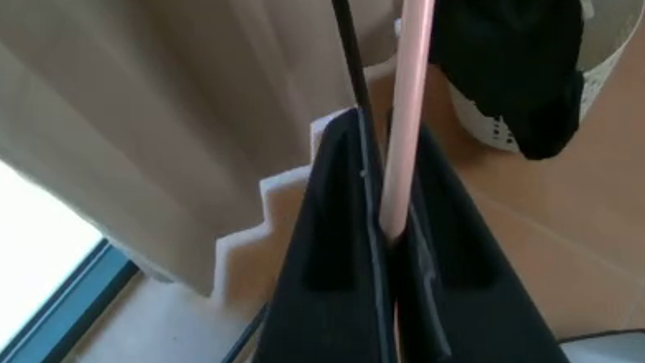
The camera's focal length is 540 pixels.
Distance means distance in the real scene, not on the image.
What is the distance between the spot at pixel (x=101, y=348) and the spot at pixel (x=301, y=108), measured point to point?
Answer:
28.0 inches
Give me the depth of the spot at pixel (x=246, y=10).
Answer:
36.0 inches
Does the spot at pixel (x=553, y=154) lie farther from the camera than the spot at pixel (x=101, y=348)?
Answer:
no
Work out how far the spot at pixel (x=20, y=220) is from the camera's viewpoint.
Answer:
42.3 inches
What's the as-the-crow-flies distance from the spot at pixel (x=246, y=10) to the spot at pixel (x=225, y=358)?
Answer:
28.5 inches
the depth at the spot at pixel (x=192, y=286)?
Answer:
45.2 inches
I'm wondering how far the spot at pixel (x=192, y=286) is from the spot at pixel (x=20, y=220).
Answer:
14.1 inches
